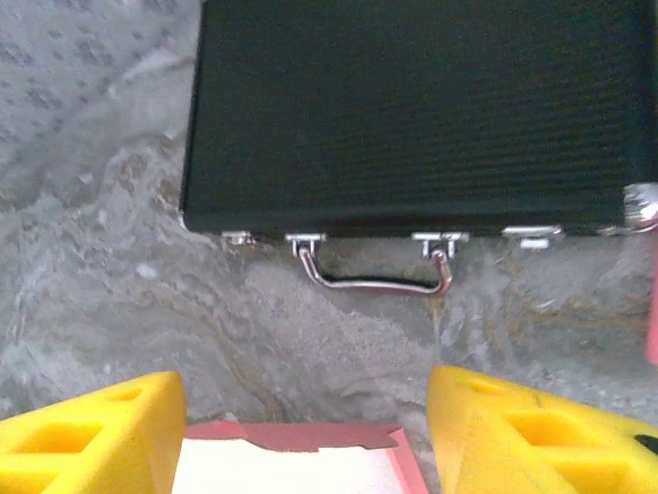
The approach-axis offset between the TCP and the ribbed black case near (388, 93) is 191 mm.
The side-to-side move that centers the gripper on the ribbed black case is 50 mm right.
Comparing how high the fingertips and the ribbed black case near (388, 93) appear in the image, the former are lower.
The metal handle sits 218 mm from the gripper's fingertips.
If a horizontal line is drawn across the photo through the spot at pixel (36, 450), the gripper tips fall above it.
